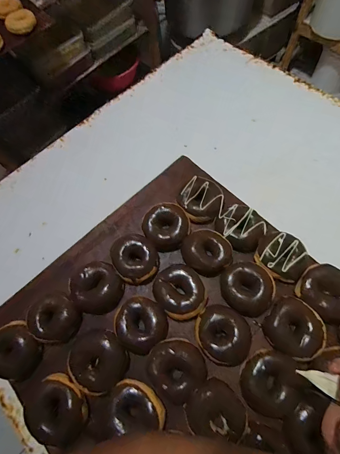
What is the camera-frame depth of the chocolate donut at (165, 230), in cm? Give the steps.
Edge pixels: (165, 202), (165, 252)
Physical size across the view ~ 10.5 cm
Apparent size = 252 - 202 = 50 px
Focal length ~ 250 px
Distance from the camera = focal length * physical size / apparent size = 250 * 10.5 / 50 = 52.5 cm
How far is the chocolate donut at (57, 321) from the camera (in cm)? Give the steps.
Edge pixels: (32, 335), (74, 304)
Physical size across the view ~ 9.8 cm
Apparent size = sqrt((74 - 32)**2 + (335 - 304)**2) = 52 px
Distance from the camera = focal length * physical size / apparent size = 250 * 9.8 / 52 = 47.1 cm
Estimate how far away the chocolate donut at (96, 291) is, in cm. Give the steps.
Edge pixels: (69, 288), (124, 288)
Physical size across the view ~ 11.0 cm
Apparent size = 124 - 69 = 55 px
Distance from the camera = focal length * physical size / apparent size = 250 * 11.0 / 55 = 50.0 cm
